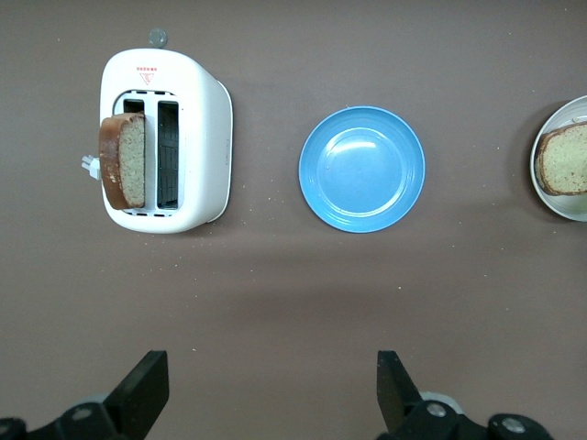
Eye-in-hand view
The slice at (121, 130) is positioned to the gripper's left.
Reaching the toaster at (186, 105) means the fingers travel 12.1 centimetres to the left, 18.0 centimetres up and 27.3 centimetres forward.
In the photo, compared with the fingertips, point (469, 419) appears lower.
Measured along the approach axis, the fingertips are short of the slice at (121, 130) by 21.2 centimetres.
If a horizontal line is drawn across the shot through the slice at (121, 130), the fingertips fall below it.
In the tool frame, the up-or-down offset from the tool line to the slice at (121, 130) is 14.1 centimetres up.
